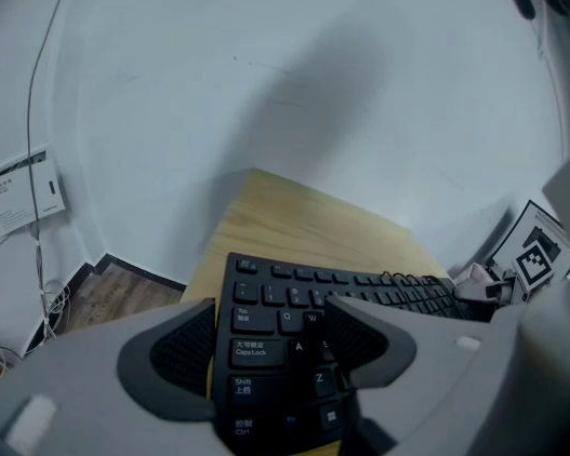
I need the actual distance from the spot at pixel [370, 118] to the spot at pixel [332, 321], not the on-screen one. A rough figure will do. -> approximately 0.43 meters
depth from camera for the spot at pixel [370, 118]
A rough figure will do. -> approximately 0.32 meters
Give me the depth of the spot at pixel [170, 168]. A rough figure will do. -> approximately 0.37 meters
